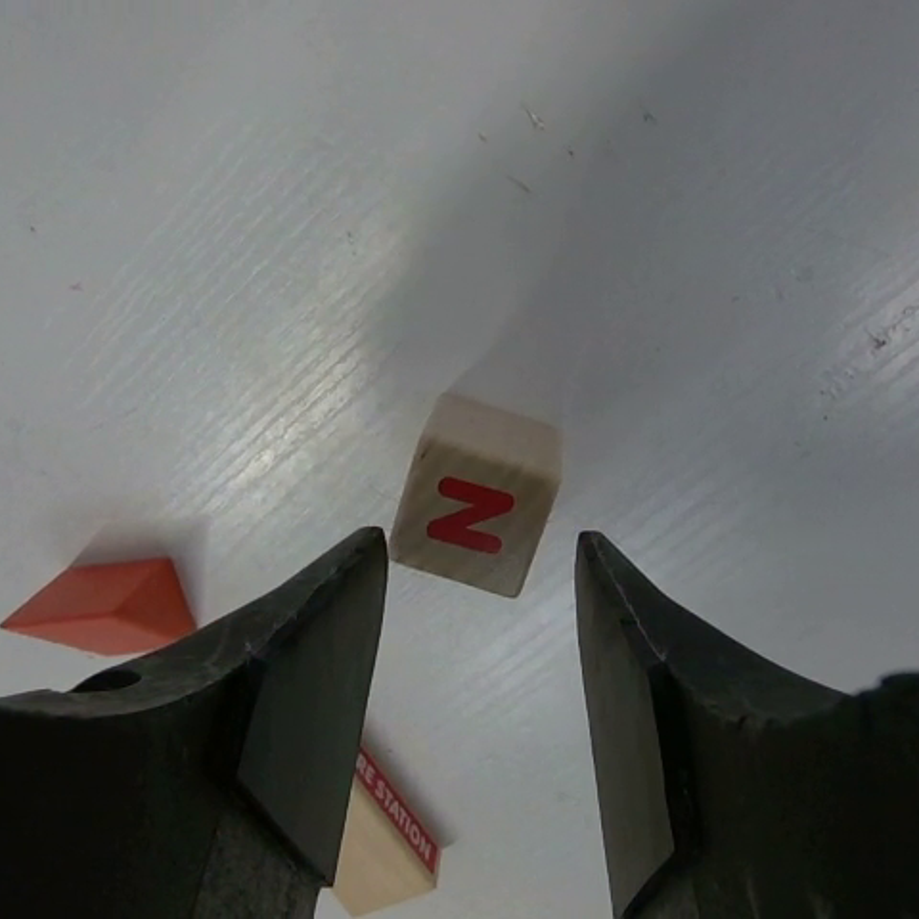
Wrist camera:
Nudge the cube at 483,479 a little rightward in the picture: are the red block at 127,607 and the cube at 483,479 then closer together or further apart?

Further apart

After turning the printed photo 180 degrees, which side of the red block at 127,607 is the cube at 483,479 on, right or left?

Left

